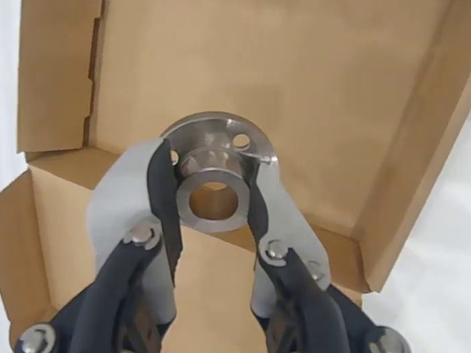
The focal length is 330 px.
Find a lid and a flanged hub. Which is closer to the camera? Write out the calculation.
Lid: pixel (64, 232), depth: about 32.3 cm
Flanged hub: pixel (211, 203), depth: about 14.1 cm
Comparison: 14.1 < 32.3
Closer to the camera: flanged hub
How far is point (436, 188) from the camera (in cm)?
24.7
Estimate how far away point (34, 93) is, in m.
0.281
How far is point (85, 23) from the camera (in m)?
0.291
